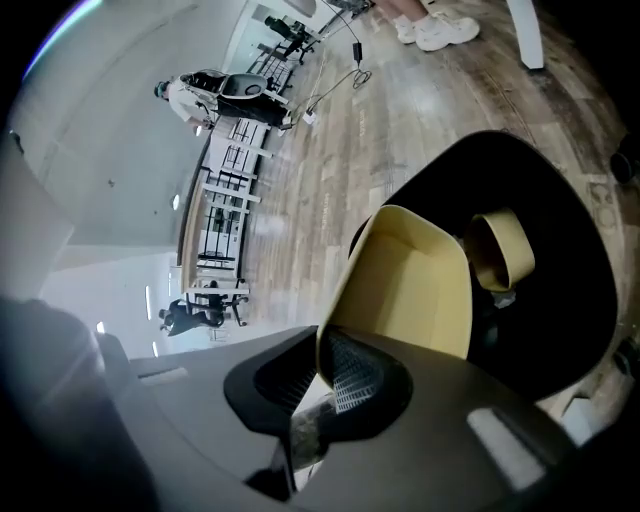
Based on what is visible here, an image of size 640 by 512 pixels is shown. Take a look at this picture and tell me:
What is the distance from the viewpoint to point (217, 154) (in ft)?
4.779

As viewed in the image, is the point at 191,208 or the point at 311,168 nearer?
the point at 311,168

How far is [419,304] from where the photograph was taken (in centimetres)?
14.4

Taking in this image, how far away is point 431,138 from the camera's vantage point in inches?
12.13

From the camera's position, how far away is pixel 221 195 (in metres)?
2.081

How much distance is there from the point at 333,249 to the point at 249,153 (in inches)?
107.37

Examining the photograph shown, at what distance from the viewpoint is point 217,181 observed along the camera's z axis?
2017 millimetres

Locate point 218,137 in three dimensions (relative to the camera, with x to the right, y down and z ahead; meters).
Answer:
(-1.103, -1.226, 1.186)

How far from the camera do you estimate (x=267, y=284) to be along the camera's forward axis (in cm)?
117.0

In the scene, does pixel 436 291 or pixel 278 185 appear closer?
pixel 436 291

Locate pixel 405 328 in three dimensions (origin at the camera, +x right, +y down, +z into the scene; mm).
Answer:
(86, 78, 137)

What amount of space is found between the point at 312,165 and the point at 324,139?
16.3cm

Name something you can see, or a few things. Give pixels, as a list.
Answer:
- bin [571,299]

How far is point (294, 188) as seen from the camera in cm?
95.5

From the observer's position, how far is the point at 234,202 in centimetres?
223.7

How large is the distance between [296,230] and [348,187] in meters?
0.411

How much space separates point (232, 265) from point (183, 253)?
1.118 metres

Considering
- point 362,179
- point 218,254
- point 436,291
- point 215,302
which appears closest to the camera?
point 436,291
